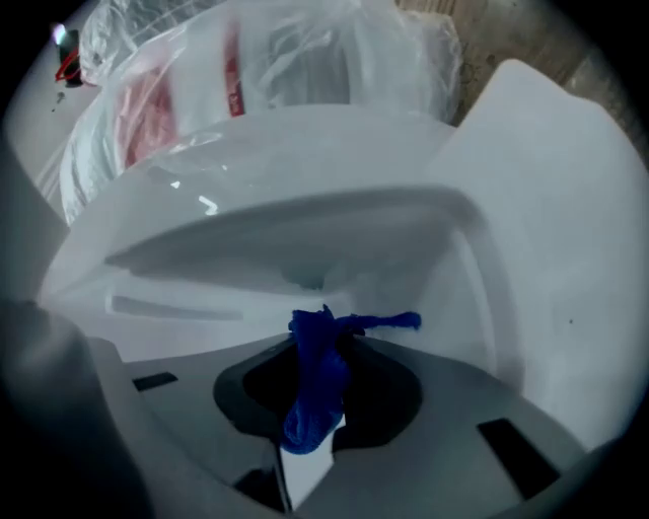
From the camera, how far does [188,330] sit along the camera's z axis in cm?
14.8

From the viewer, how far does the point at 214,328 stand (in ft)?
0.503

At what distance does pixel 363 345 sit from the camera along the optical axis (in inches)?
3.05

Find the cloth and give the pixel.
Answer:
(316, 381)
